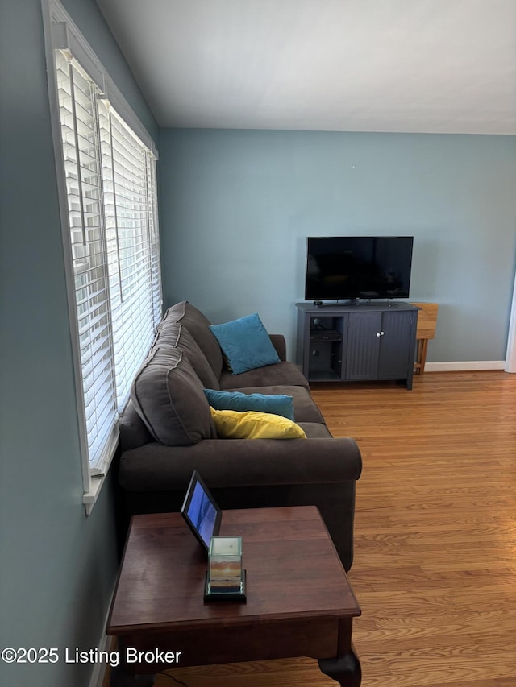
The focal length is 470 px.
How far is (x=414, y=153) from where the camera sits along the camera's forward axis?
4664mm

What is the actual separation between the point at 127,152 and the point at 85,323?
143 centimetres

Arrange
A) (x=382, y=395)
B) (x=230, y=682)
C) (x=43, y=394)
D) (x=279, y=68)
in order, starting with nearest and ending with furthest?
(x=43, y=394) → (x=230, y=682) → (x=279, y=68) → (x=382, y=395)

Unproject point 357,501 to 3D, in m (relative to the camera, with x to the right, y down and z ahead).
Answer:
(0.58, 0.92, 2.75)

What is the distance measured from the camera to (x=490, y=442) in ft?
11.6

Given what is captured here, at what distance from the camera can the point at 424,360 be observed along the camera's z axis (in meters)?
5.05

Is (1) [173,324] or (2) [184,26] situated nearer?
(2) [184,26]

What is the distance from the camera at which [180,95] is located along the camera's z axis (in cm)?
331

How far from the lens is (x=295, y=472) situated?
6.20ft

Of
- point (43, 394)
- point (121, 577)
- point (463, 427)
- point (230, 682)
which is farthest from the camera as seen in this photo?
point (463, 427)

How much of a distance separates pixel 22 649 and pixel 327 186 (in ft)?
14.5

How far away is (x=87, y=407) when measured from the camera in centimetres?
158

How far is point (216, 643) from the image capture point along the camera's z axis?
1.30 m

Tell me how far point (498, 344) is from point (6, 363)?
5.29m

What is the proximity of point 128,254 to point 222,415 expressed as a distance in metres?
1.22

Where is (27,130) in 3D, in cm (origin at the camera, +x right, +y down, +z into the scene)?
(-52, -48, 107)

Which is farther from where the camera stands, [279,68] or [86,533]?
[279,68]

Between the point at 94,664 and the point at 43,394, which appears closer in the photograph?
the point at 43,394

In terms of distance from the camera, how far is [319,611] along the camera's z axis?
125cm

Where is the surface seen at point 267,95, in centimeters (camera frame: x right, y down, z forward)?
(6, -172, 329)

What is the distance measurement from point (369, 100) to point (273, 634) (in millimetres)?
3403

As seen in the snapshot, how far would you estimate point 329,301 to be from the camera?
15.8 ft

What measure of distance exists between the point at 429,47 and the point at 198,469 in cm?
237
